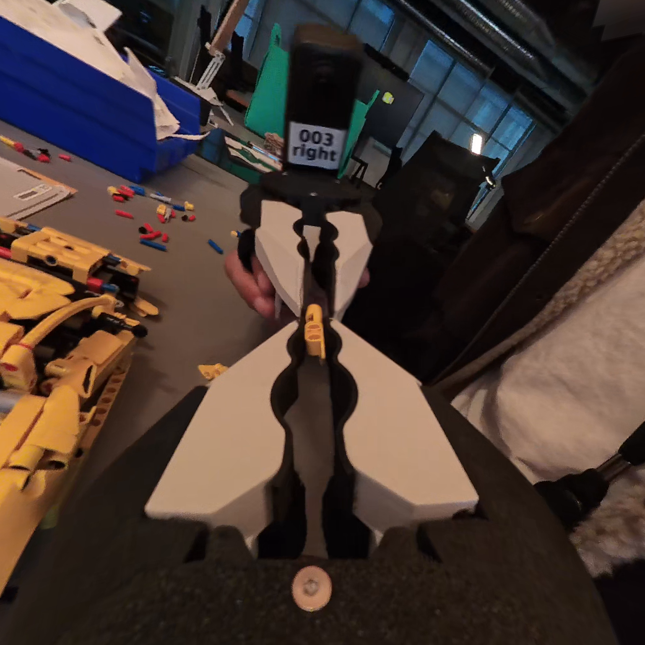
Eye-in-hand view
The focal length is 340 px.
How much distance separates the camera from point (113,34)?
The camera is separated from point (113,34) by 600mm.
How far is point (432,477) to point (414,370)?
The Euclidean distance from point (432,477) to point (414,370) measures 309mm.
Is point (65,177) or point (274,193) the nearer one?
For point (65,177) versus point (274,193), closer to the camera is point (274,193).
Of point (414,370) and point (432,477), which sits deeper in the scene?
Of the pair point (414,370) and point (432,477), the one farther out is point (414,370).
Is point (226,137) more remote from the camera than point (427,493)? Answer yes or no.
yes
